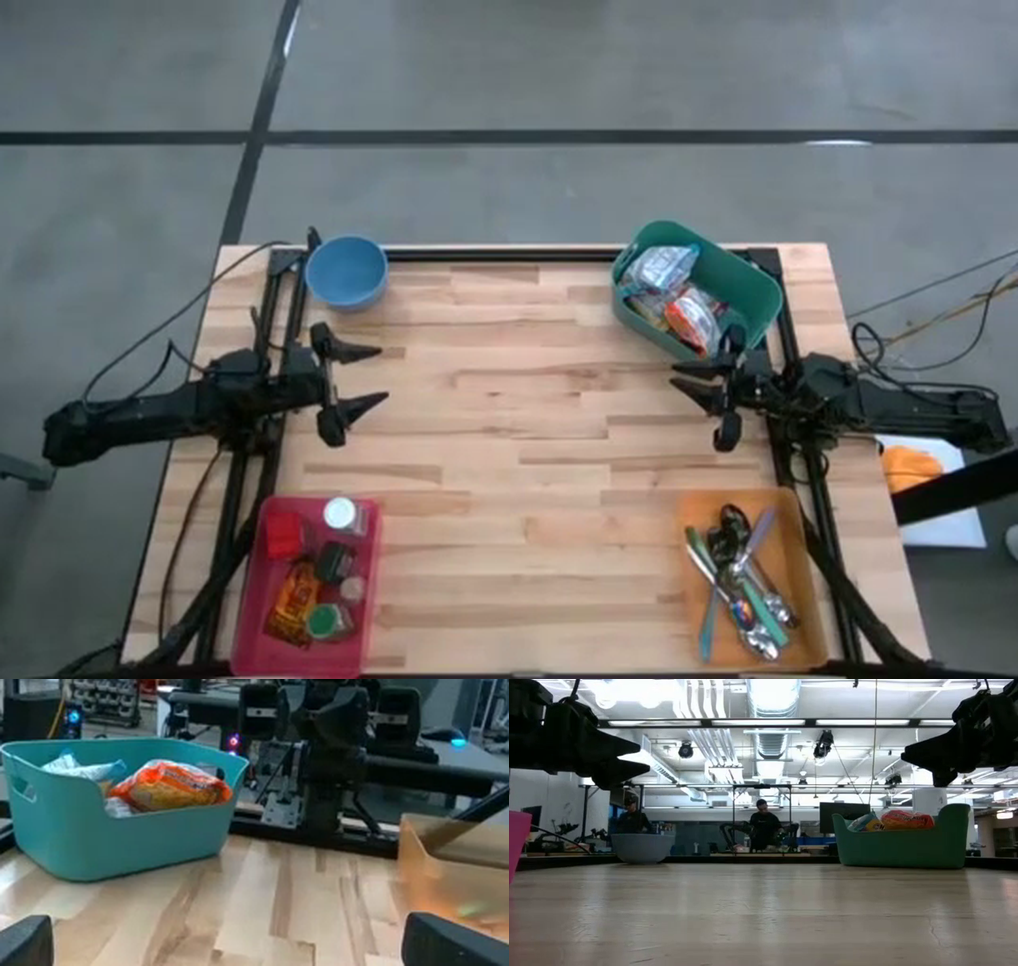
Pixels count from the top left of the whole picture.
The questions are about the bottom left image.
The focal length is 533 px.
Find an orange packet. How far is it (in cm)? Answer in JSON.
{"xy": [174, 786], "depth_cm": 58.8}
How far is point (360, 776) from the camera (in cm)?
71.0
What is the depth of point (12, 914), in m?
0.485
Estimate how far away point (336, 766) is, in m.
0.703
